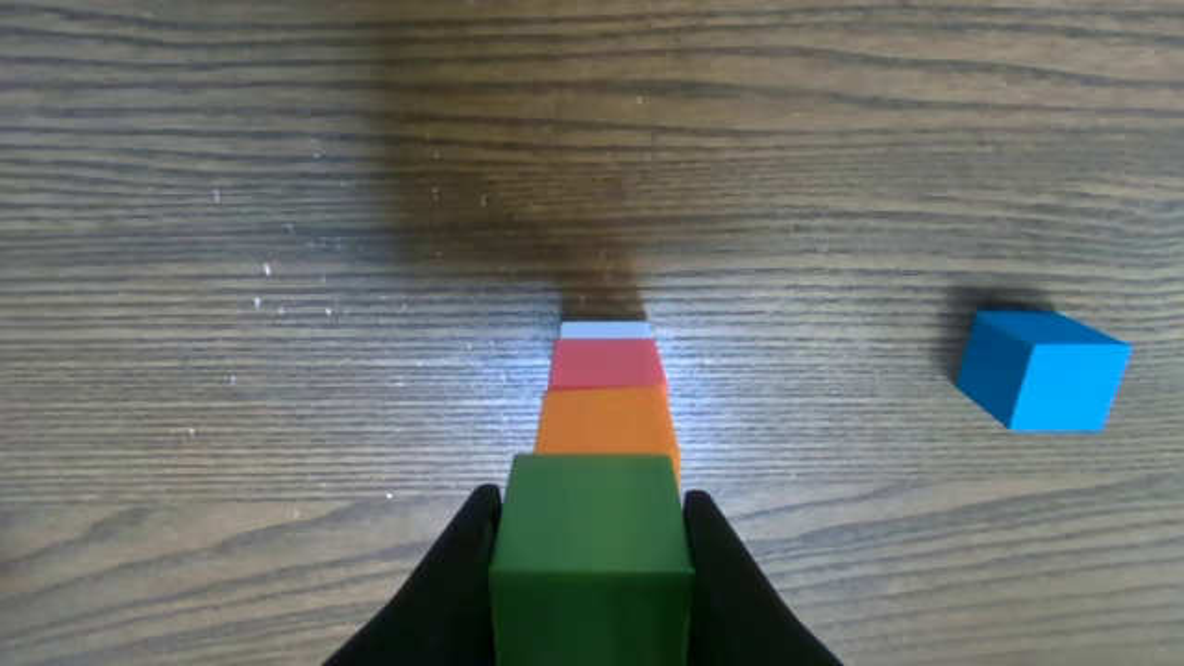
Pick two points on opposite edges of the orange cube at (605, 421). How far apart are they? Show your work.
Real size: about 2.6 cm
Edge pixels: (543, 411), (674, 433)
Apparent size = sqrt((674 - 543)^2 + (433 - 411)^2) = 133 px
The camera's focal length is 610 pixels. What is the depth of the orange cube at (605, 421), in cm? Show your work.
Depth = focal length * real size / apparent size = 610 * 2.6 / 133 = 11.9 cm
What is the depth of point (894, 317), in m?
0.180
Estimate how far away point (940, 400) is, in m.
0.190
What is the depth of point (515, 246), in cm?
17.1
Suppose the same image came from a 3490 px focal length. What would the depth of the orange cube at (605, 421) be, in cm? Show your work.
Depth = focal length * real size / apparent size = 3490 * 2.6 / 133 = 68.2 cm
